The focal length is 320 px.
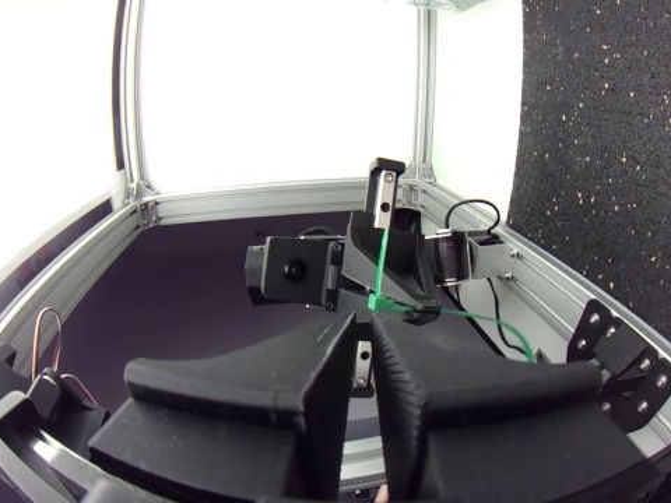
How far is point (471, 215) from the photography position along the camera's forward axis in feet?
1.790

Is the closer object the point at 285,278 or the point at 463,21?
the point at 285,278

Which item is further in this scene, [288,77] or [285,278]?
[288,77]

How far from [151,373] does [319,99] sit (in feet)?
2.537

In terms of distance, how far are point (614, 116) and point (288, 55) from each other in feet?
2.239

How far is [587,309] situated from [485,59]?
46.8 cm

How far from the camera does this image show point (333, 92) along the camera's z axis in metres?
0.707

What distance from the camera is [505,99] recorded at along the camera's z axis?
437 millimetres

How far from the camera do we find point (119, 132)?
2.035 ft

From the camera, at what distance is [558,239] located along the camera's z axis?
1.174 ft

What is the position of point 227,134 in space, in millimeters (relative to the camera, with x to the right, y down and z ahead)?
(-272, -282, 715)

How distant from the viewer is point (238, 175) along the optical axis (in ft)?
2.500

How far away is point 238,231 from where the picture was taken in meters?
2.951

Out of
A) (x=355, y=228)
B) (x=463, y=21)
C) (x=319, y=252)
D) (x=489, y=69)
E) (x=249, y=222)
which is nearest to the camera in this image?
(x=355, y=228)

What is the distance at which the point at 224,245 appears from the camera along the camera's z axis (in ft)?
9.793

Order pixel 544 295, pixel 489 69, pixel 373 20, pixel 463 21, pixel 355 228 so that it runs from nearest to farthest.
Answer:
pixel 355 228
pixel 544 295
pixel 489 69
pixel 463 21
pixel 373 20

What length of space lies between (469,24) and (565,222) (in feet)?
1.491

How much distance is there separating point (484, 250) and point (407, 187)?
385 millimetres

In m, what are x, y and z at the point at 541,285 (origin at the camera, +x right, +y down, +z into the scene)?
(0.282, 0.051, 0.371)

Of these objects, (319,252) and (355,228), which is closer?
(355,228)

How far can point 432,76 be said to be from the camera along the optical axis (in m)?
0.675

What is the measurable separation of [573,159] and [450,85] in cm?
40.1

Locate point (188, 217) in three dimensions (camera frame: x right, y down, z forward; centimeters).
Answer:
(-37.7, -8.2, 74.5)
